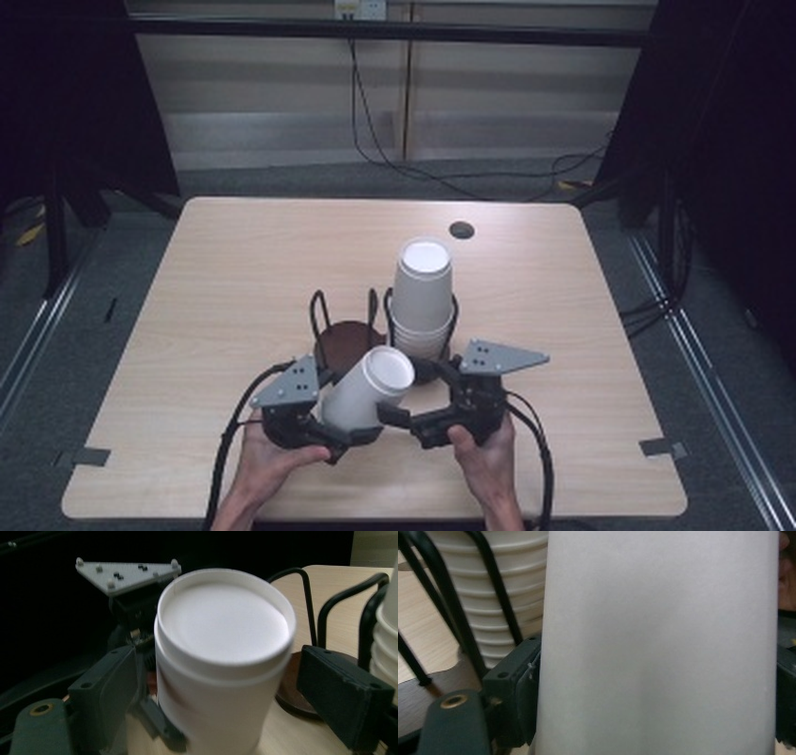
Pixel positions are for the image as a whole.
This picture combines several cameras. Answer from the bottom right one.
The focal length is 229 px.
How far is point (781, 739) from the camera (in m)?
0.067
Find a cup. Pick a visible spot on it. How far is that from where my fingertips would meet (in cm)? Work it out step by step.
Where the fingertips would meet: pixel (643, 641), depth ≈ 11.2 cm
Cup: pixel (656, 629), depth ≈ 5.8 cm
Forward = object depth - fingertip depth = 5.8 - 11.2 = -5.4 cm
Right of the fingertips ≈ -0.2 cm
Down from the fingertips ≈ -0.6 cm
Straight-line distance = √(forward² + right² + down²) = √((-5.4)² + (-0.2)² + (-0.6)²) = 5.4 cm
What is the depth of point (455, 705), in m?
0.058
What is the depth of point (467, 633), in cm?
11.8
